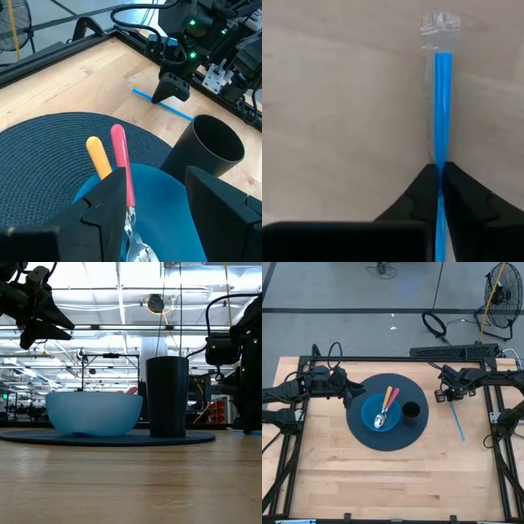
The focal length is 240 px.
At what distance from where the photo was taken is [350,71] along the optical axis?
0.09m

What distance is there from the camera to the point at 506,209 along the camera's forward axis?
0.197 feet

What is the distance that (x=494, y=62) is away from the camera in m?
0.08

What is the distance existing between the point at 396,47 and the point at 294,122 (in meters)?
0.05

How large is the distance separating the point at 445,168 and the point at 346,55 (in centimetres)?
5.9

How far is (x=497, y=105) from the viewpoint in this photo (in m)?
0.09

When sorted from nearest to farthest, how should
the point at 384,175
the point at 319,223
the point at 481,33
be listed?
the point at 319,223 < the point at 481,33 < the point at 384,175

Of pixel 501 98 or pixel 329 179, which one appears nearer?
pixel 501 98

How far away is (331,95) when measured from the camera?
97 mm

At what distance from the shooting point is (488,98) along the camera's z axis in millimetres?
85

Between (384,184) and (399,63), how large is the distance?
0.05 m

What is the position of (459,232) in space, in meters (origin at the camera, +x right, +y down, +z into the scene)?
(0.021, 0.032, 0.073)

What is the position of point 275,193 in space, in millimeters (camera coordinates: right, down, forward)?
(-55, 29, 115)

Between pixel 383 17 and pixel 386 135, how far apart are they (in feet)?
0.14

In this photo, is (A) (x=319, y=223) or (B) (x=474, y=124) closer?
(A) (x=319, y=223)

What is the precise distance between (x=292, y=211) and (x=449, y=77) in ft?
0.31

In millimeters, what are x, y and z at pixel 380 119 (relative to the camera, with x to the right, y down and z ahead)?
(-5, -5, 95)

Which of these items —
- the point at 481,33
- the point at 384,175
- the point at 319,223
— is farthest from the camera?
the point at 384,175

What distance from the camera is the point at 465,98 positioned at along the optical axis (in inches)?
3.41

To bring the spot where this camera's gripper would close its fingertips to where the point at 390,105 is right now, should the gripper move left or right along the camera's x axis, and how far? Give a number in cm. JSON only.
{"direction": "left", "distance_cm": 2.2}

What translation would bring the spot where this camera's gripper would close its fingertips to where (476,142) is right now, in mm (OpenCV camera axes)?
(12, -14, -17)

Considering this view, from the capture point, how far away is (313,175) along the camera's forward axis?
108 millimetres

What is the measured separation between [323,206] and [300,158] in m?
0.03

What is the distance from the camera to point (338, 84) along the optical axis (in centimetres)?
9.5

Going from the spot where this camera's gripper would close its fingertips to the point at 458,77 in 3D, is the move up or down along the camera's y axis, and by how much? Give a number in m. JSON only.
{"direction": "up", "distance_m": 0.039}

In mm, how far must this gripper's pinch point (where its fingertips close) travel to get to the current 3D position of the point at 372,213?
36
